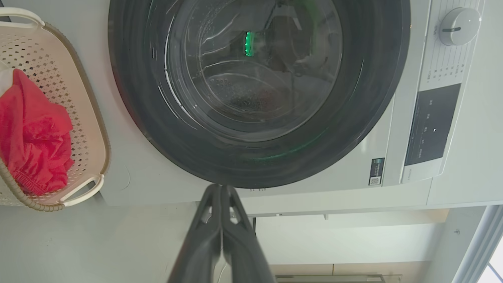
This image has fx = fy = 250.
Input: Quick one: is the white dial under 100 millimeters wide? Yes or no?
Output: yes
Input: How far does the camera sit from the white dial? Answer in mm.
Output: 318
